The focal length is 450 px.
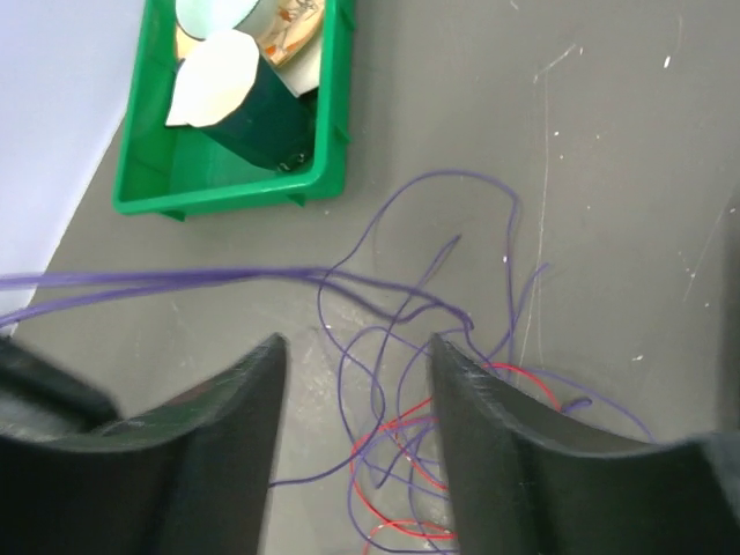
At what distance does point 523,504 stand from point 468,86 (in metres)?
0.39

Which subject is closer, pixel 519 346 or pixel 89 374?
pixel 519 346

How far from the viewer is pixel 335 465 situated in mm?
370

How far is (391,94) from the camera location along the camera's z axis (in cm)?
42.2

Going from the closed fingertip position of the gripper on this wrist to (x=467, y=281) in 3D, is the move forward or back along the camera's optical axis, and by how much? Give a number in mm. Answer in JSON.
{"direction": "forward", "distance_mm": 209}

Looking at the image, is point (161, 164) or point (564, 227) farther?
point (161, 164)

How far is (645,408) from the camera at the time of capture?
0.29 metres

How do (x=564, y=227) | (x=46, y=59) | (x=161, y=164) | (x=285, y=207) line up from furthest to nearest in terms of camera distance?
1. (x=46, y=59)
2. (x=161, y=164)
3. (x=285, y=207)
4. (x=564, y=227)

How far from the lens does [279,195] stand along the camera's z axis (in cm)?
40.0

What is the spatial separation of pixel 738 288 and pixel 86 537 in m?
0.36

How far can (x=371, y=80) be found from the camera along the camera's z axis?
0.43m

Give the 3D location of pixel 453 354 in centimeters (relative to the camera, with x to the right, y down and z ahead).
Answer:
(2.3, 2.0, 12.3)

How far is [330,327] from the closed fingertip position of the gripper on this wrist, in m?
0.25

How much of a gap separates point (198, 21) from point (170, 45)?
113mm

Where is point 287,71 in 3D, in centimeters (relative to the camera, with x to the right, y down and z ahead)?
(-8.3, -21.2, 45.4)

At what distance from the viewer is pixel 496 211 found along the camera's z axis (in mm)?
360

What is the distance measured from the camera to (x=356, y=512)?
35.5cm

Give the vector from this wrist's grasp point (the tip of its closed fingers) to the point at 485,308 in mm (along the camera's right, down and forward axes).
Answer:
(92, 0, 199)

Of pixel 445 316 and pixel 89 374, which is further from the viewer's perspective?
pixel 89 374

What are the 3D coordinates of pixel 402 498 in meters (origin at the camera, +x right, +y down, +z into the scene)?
(0.025, 0.166, 0.344)

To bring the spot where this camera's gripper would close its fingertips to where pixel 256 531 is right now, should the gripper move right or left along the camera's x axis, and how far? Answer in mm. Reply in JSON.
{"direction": "left", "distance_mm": 24}

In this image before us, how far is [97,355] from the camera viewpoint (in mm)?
508

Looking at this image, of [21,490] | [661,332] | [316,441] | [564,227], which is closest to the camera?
[21,490]

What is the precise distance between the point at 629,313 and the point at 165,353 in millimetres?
424

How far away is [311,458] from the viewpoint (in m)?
0.38

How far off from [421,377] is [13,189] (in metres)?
0.58

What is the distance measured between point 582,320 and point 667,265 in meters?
0.07
